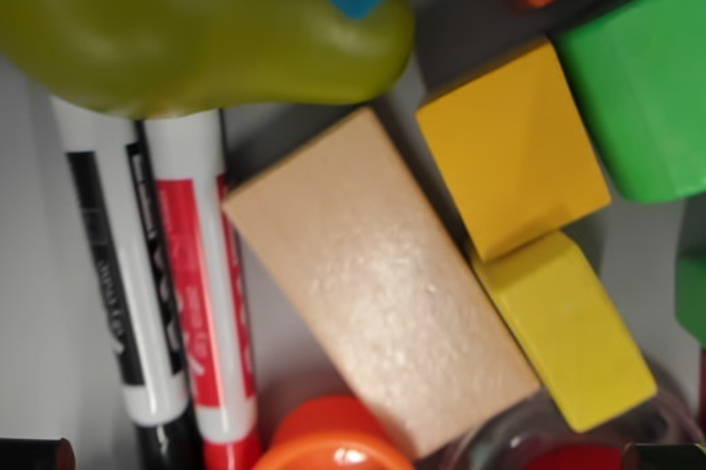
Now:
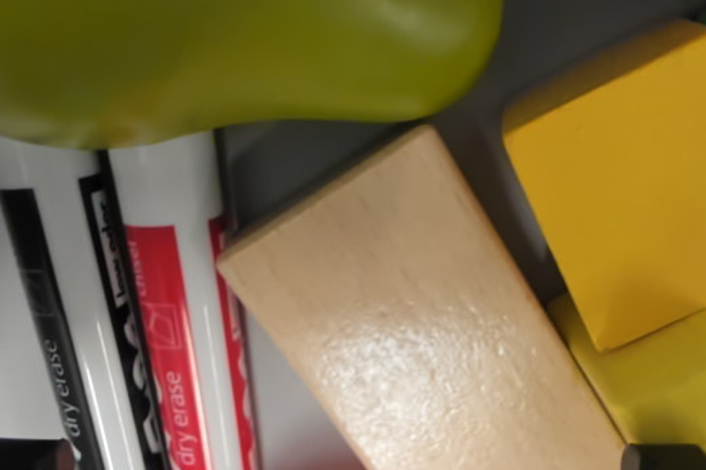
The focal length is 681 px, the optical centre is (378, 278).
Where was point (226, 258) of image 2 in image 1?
[228, 200]
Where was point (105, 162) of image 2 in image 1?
[142, 135]
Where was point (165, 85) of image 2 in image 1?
[194, 76]
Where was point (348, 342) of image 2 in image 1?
[315, 261]
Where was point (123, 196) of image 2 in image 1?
[155, 158]
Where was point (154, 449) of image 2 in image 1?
[175, 347]
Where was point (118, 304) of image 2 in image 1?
[150, 237]
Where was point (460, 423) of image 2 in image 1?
[395, 321]
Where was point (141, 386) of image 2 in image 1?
[165, 300]
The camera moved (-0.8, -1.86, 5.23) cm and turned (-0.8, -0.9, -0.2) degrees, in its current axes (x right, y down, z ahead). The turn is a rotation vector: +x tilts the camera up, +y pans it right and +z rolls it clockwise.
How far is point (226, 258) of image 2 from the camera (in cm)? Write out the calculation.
Same point in image 1: (228, 200)
Lens distortion: small
Without the rotation = (228, 200) rotated by (0.8, 0.9, 0.2) degrees = (239, 190)
Disparity in y = 190 − 258 = -68 px
Pixels from centre = 190 − 278 = -88 px
Depth = (focal length × move down − pixels from centre × move ahead) ÷ disparity = (681 × (-1.86) − (-88) × 5.23) ÷ (-68) = (-1266.66 − (-460.24)) ÷ (-68) = -806.42 ÷ (-68) = 11.9 cm
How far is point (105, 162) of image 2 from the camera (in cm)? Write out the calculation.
Same point in image 1: (142, 135)
Lens distortion: small
Without the rotation = (142, 135) rotated by (0.8, 0.9, 0.2) degrees = (154, 125)
Disparity in x = 154 − 105 = 49 px
Pixels from centre = 154 − 378 = -224 px
Depth = (focal length × move right − pixels from centre × move ahead) ÷ disparity = (681 × (-0.8) − (-224) × 5.23) ÷ 49 = (-544.8 − (-1171.52)) ÷ 49 = 626.72 ÷ 49 = 12.8 cm
